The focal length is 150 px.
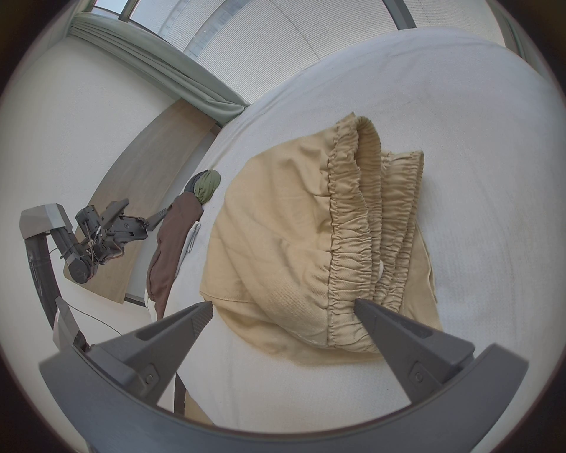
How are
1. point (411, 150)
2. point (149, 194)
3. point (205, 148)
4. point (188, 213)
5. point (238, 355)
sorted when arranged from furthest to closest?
point (205, 148) → point (149, 194) → point (188, 213) → point (238, 355) → point (411, 150)

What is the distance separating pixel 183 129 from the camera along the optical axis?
0.905 m

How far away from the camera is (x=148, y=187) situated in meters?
0.724

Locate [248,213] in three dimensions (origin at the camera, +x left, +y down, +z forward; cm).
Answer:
(3.4, -1.5, 15.6)

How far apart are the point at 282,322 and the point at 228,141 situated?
757mm

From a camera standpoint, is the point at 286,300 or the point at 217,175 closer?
the point at 286,300

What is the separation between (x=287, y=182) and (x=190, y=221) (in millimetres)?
366

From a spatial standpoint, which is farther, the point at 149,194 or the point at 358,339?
the point at 149,194

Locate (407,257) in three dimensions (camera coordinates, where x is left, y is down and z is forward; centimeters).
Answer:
(-8.9, 2.1, 8.8)

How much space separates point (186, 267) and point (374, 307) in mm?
399

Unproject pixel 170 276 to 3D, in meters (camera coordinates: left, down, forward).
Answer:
(0.308, 0.136, 0.354)

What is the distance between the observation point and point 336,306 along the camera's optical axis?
0.088 meters

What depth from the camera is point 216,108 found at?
37.11 inches

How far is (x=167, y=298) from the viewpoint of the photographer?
1.130 feet

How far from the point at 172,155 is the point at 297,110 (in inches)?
37.67

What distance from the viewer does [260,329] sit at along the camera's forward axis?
127 mm

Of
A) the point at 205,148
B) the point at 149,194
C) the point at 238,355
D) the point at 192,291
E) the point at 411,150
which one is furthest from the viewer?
the point at 205,148

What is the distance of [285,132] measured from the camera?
299mm

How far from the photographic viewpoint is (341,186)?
0.339 ft

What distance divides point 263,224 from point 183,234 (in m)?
0.360

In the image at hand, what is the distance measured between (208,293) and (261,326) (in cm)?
6.8

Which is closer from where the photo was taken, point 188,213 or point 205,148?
point 188,213

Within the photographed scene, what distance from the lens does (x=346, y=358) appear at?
83 mm
